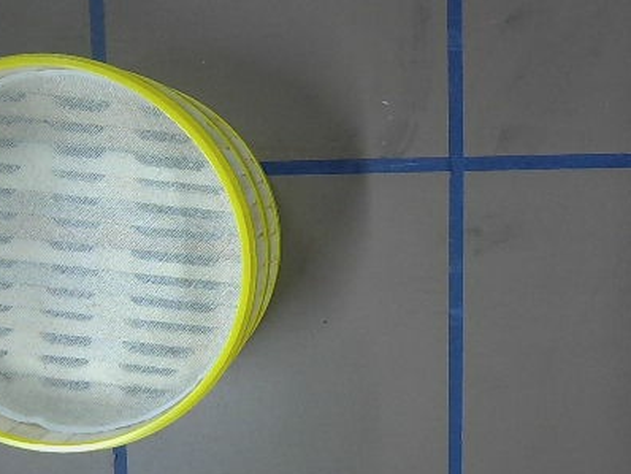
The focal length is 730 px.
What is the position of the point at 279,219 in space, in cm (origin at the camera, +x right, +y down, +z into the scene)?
(-2.5, -1.2, 51.2)

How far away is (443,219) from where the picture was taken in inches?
19.76

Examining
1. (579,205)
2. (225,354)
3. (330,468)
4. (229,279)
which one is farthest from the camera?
(330,468)

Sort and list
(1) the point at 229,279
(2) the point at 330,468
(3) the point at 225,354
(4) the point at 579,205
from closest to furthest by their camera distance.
(3) the point at 225,354, (1) the point at 229,279, (4) the point at 579,205, (2) the point at 330,468

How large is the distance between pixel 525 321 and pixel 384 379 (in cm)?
10.8

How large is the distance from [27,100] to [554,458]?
0.42m

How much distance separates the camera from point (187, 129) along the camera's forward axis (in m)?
0.37

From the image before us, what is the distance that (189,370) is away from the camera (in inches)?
17.23

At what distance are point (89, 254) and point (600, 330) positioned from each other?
34.1cm

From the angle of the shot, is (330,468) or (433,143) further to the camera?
(330,468)

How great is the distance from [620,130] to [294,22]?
23.2cm

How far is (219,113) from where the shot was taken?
0.51 metres

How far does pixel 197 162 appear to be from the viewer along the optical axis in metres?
0.42

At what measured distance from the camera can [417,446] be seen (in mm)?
521

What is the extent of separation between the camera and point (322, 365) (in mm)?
521

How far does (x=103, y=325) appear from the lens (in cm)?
44.2

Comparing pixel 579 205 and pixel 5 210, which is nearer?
pixel 5 210

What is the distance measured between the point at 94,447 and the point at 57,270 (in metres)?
0.10

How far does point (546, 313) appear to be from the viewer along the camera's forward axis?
50.2 centimetres

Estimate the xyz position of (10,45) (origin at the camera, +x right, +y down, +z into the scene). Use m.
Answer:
(-0.208, -0.131, 0.517)

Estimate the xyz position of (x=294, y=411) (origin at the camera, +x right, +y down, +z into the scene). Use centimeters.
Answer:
(-1.5, 12.5, 52.7)

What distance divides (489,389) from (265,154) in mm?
228
